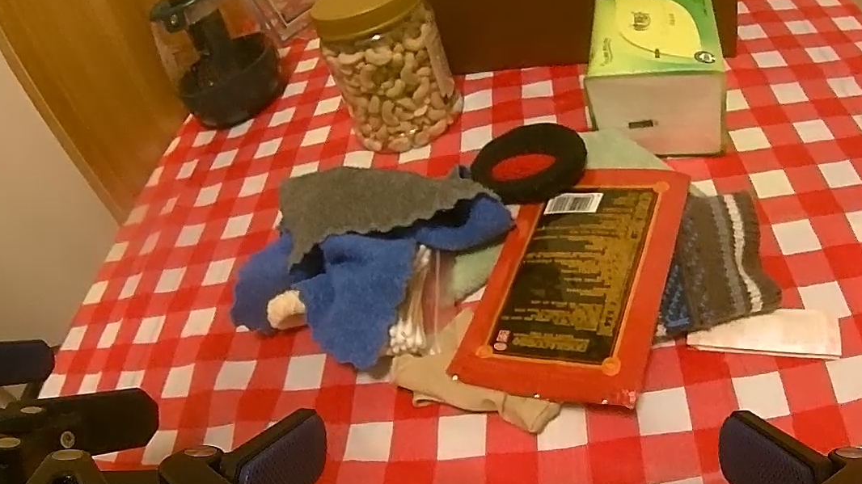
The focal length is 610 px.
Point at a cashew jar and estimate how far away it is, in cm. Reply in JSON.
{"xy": [390, 72], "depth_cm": 46.7}
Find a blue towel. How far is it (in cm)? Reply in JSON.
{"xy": [354, 294], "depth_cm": 35.0}
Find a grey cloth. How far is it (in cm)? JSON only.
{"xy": [362, 205], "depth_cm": 39.0}
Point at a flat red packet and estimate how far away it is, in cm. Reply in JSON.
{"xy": [581, 278], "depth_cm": 34.1}
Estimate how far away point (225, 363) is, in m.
0.394
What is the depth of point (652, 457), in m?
0.295
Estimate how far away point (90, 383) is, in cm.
40.7
